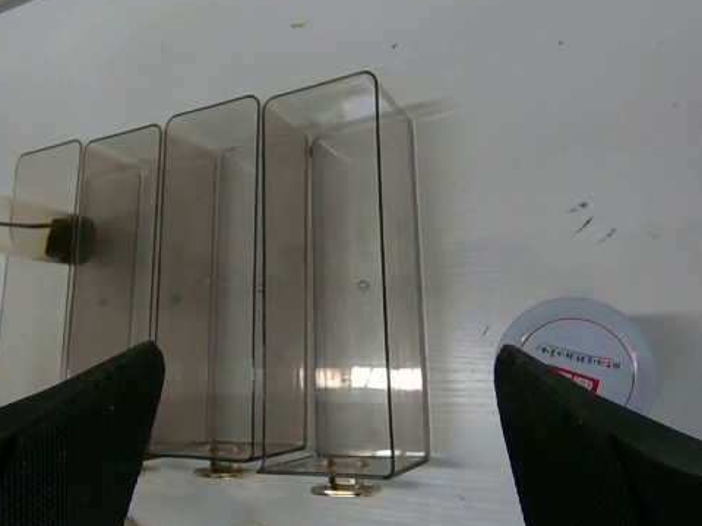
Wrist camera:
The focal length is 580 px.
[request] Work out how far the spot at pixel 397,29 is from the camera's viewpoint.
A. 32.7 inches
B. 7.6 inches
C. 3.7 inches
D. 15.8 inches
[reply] D
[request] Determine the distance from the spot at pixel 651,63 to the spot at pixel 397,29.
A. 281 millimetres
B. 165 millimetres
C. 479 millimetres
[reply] B
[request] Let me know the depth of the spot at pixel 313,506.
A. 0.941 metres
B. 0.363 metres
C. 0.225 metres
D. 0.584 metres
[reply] B
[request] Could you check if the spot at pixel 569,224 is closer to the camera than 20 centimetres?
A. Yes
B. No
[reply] B
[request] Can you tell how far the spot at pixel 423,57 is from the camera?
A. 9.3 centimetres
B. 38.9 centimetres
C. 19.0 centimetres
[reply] B
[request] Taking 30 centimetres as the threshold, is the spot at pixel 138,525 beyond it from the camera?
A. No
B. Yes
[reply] B
